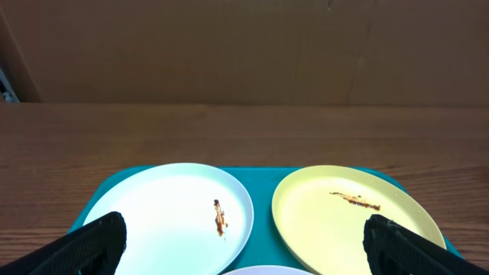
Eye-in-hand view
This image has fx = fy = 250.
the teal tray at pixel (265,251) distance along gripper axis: 113 mm
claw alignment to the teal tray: 22 mm right, then 152 mm down
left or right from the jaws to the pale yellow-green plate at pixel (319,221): right
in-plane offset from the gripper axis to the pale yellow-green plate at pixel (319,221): 91 mm right, then 151 mm down
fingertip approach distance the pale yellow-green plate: 154 mm
